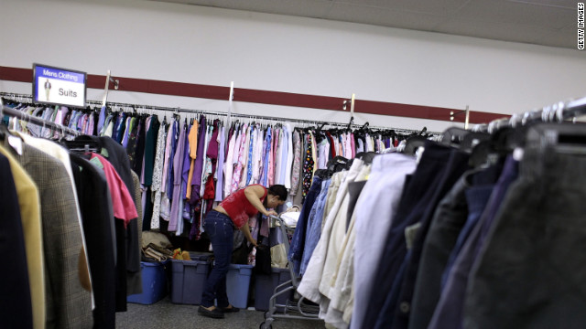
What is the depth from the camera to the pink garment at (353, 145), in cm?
514.1
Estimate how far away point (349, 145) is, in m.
5.102
